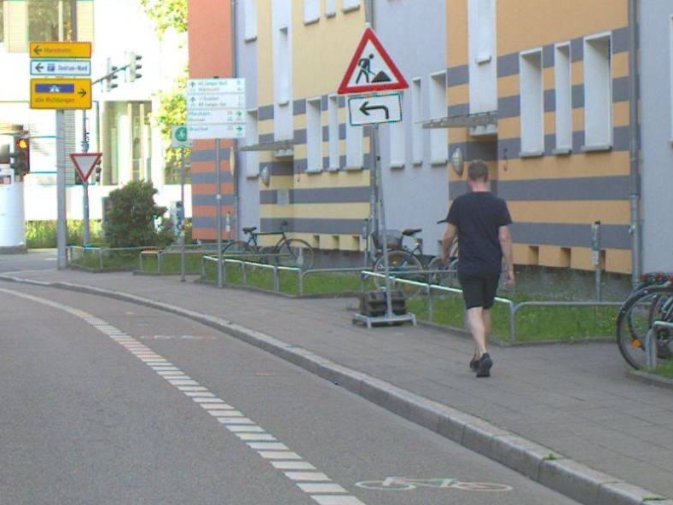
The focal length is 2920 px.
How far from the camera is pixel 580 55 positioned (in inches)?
1454

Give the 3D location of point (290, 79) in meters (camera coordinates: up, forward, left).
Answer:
(3.44, 58.49, 0.92)

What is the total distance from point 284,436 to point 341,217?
34350mm

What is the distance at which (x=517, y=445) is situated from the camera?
18.7m

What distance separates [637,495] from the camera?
1529 centimetres

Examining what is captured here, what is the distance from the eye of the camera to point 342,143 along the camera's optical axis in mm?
54673

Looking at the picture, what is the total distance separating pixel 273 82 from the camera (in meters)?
60.2

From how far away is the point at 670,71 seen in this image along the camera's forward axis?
32.9 m

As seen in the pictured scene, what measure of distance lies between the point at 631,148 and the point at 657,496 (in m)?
19.9

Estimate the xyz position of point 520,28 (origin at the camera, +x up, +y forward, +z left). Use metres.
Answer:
(3.06, 40.35, -2.53)

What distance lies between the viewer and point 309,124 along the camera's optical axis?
5708cm

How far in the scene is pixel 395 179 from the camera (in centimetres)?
4941

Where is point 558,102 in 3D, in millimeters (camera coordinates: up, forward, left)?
(1969, 38813, -2923)

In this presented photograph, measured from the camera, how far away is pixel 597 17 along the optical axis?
118 ft
